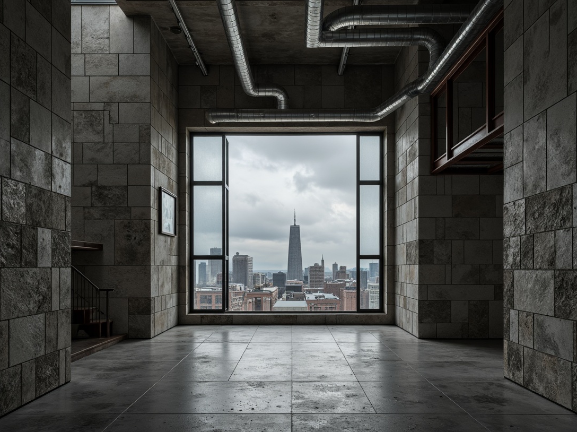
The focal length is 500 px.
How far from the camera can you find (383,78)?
34.8ft

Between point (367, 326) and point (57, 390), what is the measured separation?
645 cm

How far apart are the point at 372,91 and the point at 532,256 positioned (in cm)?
676

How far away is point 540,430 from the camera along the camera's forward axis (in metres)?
3.60

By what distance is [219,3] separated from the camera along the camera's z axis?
6658 mm

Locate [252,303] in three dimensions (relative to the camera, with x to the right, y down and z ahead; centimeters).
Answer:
(-79, 189, 1082)

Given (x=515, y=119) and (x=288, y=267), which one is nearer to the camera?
(x=515, y=119)

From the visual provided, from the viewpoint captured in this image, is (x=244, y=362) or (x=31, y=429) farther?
(x=244, y=362)

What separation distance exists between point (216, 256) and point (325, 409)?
281 inches

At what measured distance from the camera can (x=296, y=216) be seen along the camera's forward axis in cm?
1156

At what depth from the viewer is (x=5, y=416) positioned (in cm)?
395

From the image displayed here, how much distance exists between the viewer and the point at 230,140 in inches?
444

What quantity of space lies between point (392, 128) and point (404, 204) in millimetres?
1949

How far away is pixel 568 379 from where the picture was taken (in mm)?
3978

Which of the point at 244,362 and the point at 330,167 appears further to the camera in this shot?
the point at 330,167

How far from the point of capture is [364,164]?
10.9 meters

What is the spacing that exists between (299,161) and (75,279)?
5608 millimetres

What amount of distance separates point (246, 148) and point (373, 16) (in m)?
4.94

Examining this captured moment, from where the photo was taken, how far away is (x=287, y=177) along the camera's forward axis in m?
11.6

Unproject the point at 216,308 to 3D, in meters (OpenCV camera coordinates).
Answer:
(-1.55, 1.97, 10.69)

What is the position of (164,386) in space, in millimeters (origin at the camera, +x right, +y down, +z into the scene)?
(-1206, 1661, 4872)

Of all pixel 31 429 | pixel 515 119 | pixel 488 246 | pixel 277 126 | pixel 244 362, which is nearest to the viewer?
pixel 31 429

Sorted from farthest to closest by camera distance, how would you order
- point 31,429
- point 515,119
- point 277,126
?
point 277,126 > point 515,119 > point 31,429
